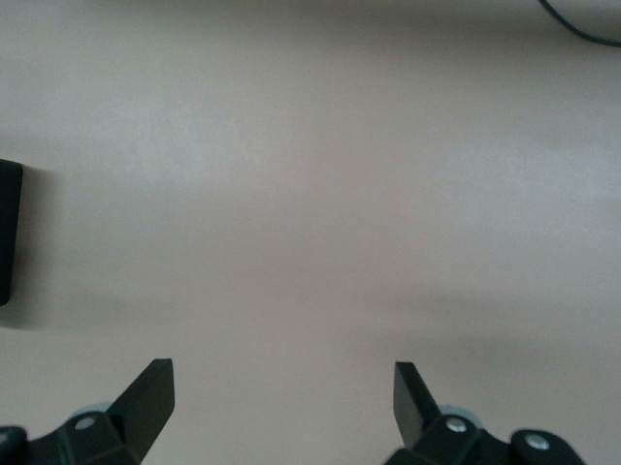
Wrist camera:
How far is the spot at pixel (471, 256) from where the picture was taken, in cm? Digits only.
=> 56.8
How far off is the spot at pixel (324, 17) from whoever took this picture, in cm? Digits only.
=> 54.5
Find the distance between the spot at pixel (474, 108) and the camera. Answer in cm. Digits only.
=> 55.2
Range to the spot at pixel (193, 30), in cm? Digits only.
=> 54.8
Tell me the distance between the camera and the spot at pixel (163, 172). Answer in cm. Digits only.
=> 56.4
